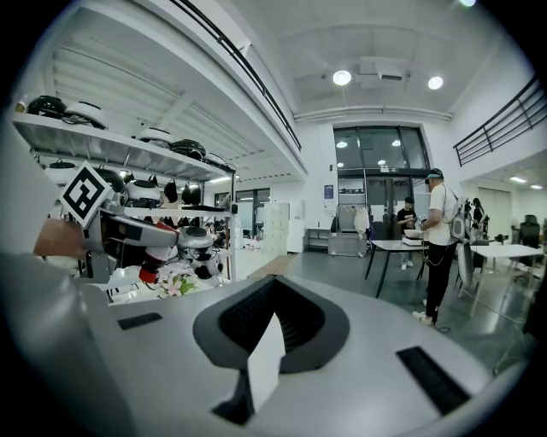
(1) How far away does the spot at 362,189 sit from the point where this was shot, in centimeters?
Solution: 374.0 centimeters
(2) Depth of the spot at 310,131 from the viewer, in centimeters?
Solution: 429.4 centimeters
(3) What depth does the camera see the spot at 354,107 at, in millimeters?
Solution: 3183 millimeters
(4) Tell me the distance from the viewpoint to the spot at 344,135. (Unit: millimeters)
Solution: 4035 millimeters
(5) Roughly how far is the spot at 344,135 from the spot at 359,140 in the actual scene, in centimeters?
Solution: 57.2 centimeters
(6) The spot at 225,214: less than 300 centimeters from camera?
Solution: Yes
